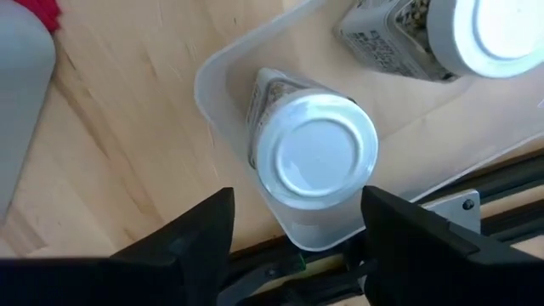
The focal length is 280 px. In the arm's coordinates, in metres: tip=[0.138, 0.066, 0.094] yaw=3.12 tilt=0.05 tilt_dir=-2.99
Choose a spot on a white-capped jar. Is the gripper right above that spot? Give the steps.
White-capped jar: at (314, 155)
Going straight down, the gripper lands at: (298, 198)
Offset right in the picture ≈ 0.005 m
Offset up in the picture ≈ 0.020 m
Picture right, in the arm's axes = (cos(yaw), sin(yaw)) = (cos(3.12), sin(3.12)) = (-1.000, 0.022)
Picture up, in the arm's axes = (-sin(yaw), cos(yaw)) = (-0.022, -1.000)
Move = offset right · picture right + offset up · picture up = 0.005 · (-1.000, 0.022) + 0.020 · (-0.022, -1.000) = (-0.005, -0.020) m
Goal = tip + move = (0.138, 0.066) + (-0.005, -0.020) = (0.133, 0.046) m
Length of the move = √((-0.005)² + (-0.020)²) = 0.021 m
Lined up (within 0.02 m)? 0.021 ≥ 0.02, so no
